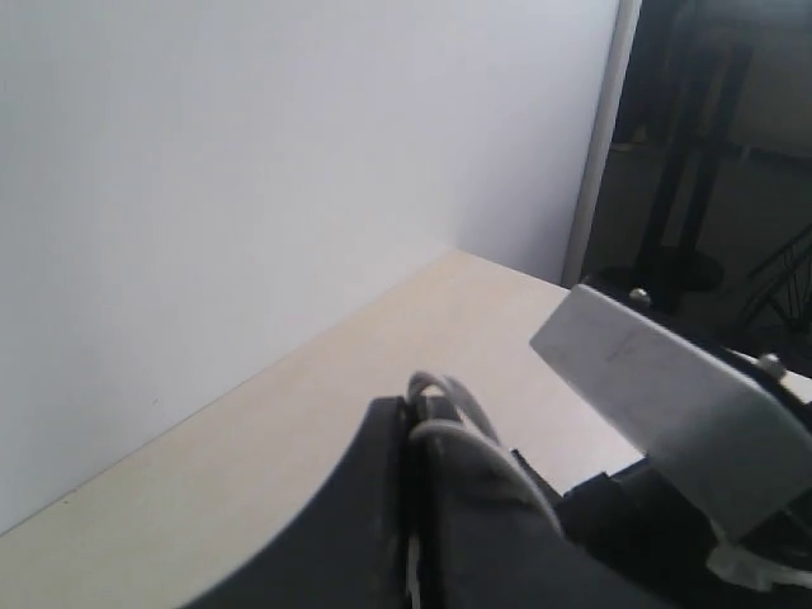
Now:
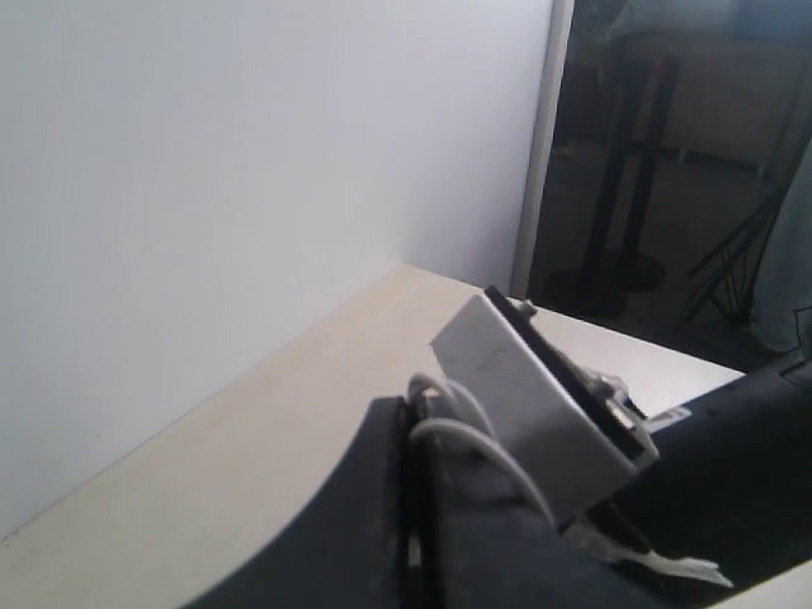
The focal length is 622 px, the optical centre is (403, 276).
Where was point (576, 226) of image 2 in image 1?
[630, 222]
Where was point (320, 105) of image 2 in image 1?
[380, 86]
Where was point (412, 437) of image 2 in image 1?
on the gripper
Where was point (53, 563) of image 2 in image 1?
[107, 524]
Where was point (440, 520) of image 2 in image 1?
on the gripper
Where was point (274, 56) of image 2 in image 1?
[338, 33]
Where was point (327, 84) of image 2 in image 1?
[389, 64]
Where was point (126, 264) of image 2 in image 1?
[186, 236]
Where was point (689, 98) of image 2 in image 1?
[757, 92]
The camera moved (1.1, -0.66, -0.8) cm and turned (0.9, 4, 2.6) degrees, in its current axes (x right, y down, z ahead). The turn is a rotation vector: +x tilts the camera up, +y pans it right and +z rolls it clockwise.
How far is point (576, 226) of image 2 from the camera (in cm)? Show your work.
In image 1: (630, 222)
Lens distortion: small
Corrected for the turn = (630, 222) rotated by (-0.9, -4, -2.6) degrees = (579, 224)
Disparity in x = 579 - 576 = 3 px, too small to triangulate
Depth ≈ 305.8 cm
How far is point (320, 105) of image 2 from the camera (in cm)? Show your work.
In image 1: (380, 86)
Lens distortion: small
Corrected for the turn = (380, 86) rotated by (-0.9, -4, -2.6) degrees = (328, 98)
Disparity in x = 328 - 320 = 8 px, too small to triangulate
Depth ≈ 74.1 cm
